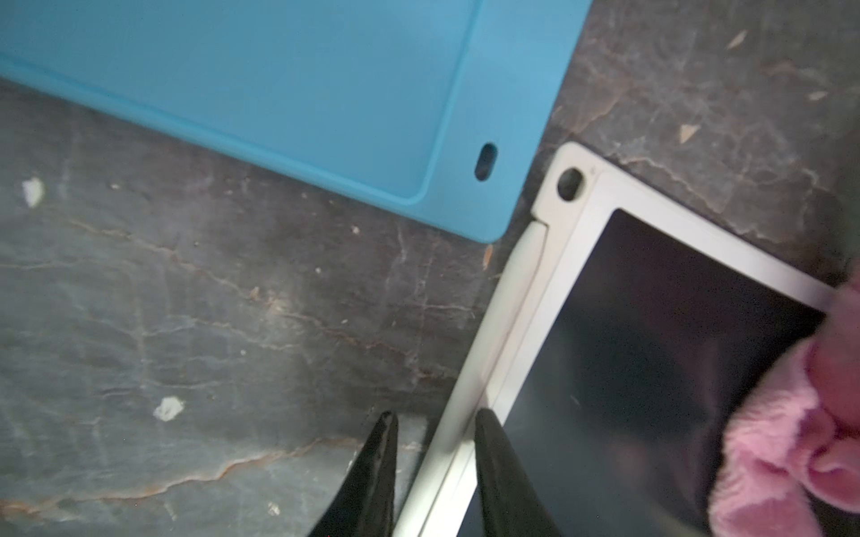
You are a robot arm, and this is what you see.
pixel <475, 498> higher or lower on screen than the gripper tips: Lower
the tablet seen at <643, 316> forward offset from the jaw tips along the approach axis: 1.4 cm
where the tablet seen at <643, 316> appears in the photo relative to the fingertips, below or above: Above
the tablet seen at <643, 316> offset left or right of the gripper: Right by 6.5 cm
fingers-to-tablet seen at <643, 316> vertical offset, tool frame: Up by 3.2 cm
